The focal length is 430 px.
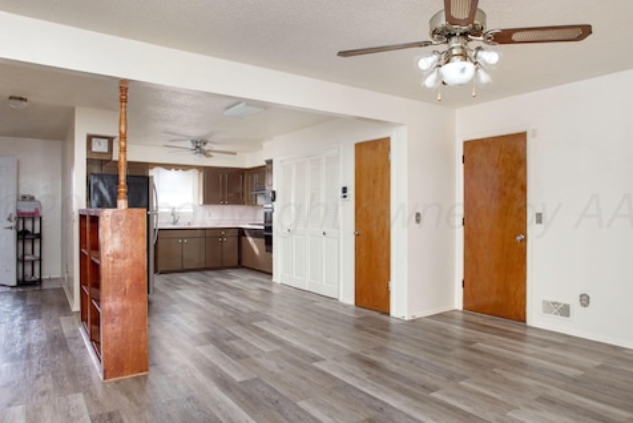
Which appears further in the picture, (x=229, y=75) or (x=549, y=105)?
(x=549, y=105)

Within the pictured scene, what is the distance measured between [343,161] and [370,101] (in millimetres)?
1312

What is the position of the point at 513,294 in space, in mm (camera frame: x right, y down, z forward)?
(2123, 891, 4573)

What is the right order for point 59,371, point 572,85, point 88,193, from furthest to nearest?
point 88,193
point 572,85
point 59,371

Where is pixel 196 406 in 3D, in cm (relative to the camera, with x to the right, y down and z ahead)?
(-74, 120, 268)

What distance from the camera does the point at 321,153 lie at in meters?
6.07

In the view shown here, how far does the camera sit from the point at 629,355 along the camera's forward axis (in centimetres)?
348

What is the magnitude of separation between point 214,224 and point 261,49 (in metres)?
6.44

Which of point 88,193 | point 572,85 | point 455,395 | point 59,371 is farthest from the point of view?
point 88,193

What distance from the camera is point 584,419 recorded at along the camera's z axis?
2.45 m

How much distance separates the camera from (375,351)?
3.66 metres

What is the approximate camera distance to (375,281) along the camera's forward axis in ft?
16.9

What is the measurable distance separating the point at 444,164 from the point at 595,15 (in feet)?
8.40

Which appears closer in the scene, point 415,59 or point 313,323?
point 415,59

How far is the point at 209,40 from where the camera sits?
3142 millimetres

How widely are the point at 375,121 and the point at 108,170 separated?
3.75 meters

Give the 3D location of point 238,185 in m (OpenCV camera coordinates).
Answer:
(-1.63, -0.55, 9.24)

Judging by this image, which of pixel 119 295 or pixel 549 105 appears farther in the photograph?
pixel 549 105

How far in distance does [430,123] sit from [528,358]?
2701 millimetres

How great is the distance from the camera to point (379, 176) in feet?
16.7

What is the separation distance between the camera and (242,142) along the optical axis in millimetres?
7807

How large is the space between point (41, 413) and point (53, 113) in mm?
4148

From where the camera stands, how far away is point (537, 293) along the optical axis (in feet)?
14.3
